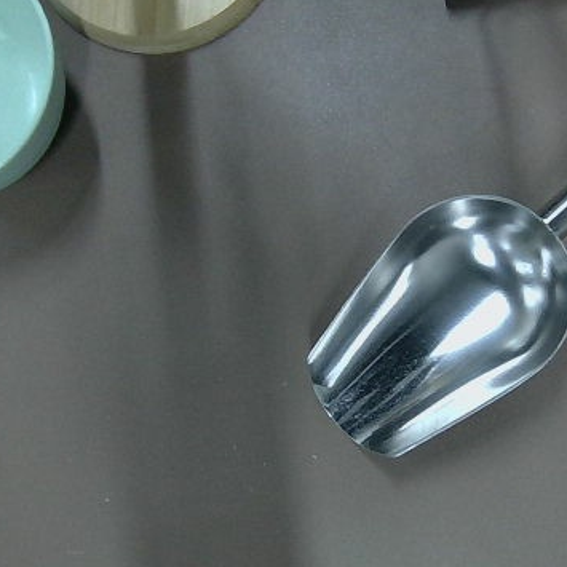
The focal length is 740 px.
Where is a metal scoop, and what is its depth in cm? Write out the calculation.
Location: (463, 310)
Endpoints: (479, 196), (564, 339)
Size in pixels = sqrt((564 - 479)^2 + (339 - 196)^2) = 166 px
Physical size: about 8.1 cm
Depth = focal length * physical size / size in pixels = 740 * 8.1 / 166 = 36.1 cm
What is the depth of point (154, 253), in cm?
41.1
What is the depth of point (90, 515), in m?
0.399
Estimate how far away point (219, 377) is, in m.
0.403
